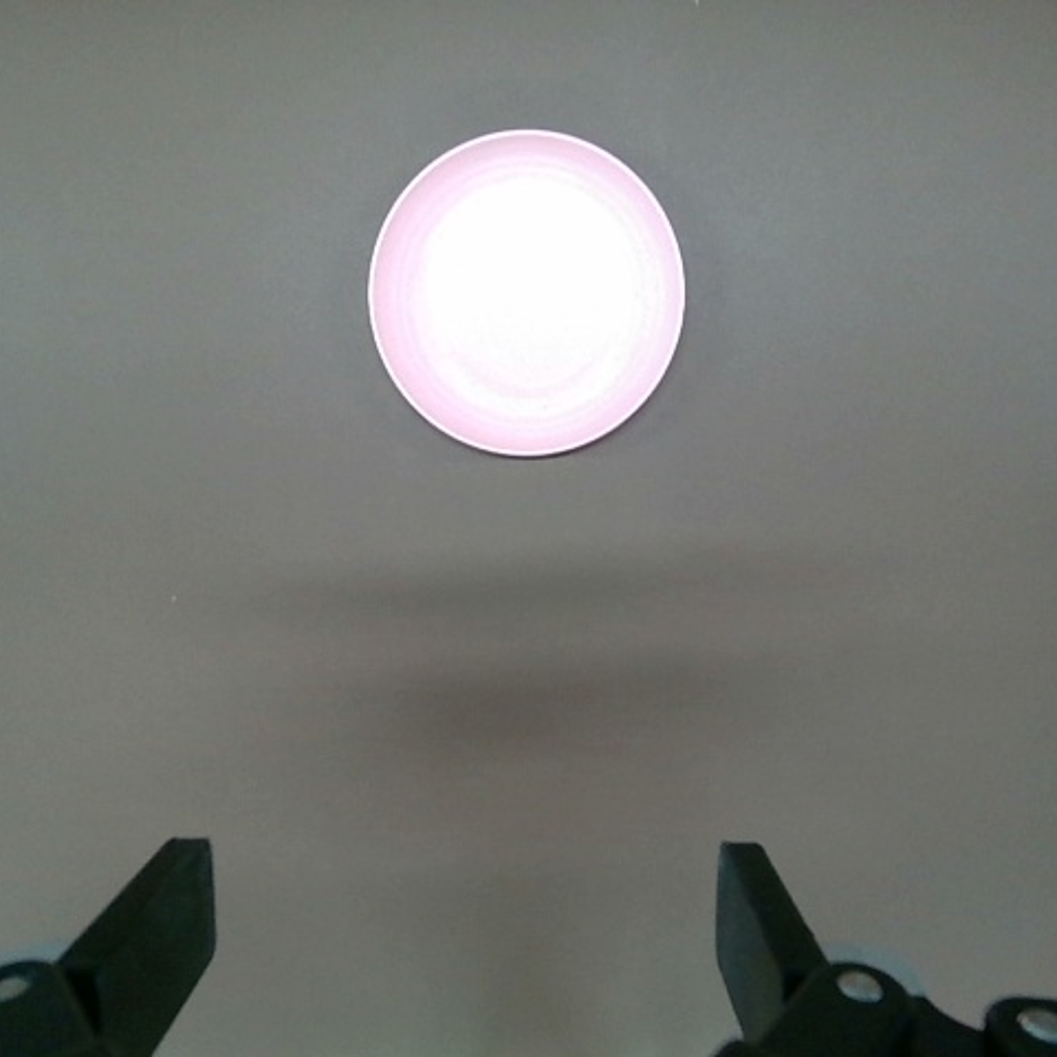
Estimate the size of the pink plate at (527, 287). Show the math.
Real size ≈ 20.0 cm
Opposite edges: (414, 180), (640, 405)
Size in the image = √((640 − 414)² + (405 − 180)²) = 319 px
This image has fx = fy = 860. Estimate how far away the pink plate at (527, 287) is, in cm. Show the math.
Distance from the camera = focal length × real size / size in the image = 860 × 20.0 / 319 = 53.9 cm
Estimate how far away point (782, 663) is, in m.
0.592
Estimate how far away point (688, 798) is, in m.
0.611
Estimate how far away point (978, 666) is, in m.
0.586
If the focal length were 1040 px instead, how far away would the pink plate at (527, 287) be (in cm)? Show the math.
Distance from the camera = focal length × real size / size in the image = 1040 × 20.0 / 319 = 65.2 cm
